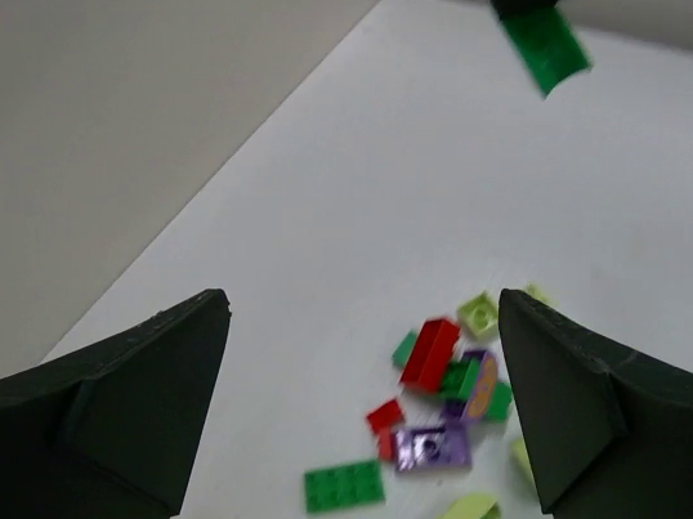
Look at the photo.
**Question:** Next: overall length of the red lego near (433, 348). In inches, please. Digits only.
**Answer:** 2.5

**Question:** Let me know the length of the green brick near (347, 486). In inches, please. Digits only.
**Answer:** 2.5

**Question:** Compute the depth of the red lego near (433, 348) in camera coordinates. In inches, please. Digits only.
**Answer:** 16.6

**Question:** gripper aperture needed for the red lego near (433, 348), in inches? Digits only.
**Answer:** 1.3

